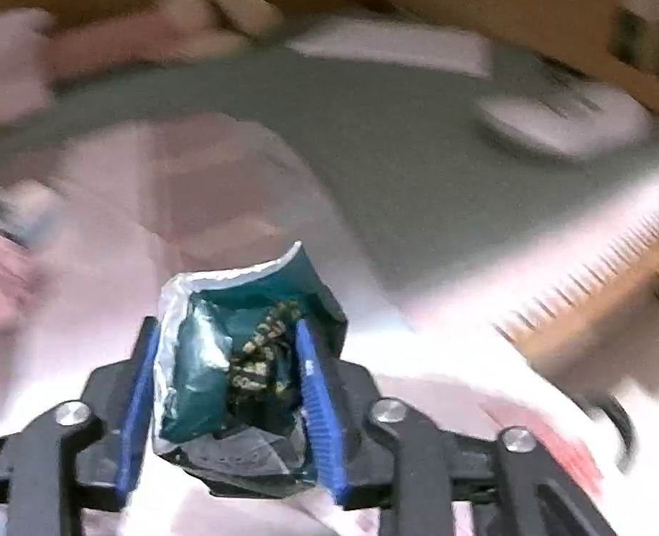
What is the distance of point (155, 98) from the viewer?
83.0 centimetres

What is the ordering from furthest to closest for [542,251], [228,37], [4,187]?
[228,37] → [4,187] → [542,251]

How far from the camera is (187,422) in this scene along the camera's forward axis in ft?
0.33

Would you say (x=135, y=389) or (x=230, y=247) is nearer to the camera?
(x=135, y=389)

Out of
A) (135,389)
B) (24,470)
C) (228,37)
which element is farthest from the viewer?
(228,37)

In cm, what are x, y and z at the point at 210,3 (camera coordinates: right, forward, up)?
(-30.8, 105.4, 74.1)

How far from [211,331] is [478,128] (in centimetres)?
71.1

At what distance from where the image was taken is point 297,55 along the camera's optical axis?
103.3 centimetres

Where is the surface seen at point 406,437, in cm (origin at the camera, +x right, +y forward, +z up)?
(1.6, 7.9, -3.2)

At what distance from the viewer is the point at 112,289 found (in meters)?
0.41

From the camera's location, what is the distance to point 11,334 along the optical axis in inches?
13.97

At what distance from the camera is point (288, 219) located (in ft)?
1.65

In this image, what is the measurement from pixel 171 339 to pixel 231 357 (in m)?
0.02

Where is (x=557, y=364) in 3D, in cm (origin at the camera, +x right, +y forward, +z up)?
(24.9, 42.6, -10.7)

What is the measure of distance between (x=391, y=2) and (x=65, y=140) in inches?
56.15

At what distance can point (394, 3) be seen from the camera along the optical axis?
60.83 inches

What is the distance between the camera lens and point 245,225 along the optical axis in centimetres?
49.6

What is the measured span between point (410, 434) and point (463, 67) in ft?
3.50

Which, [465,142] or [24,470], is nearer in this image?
[24,470]

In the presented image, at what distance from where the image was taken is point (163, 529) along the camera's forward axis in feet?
0.80

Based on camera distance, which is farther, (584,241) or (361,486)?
(584,241)

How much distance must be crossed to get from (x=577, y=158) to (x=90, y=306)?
718mm

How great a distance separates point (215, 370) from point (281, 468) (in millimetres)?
36
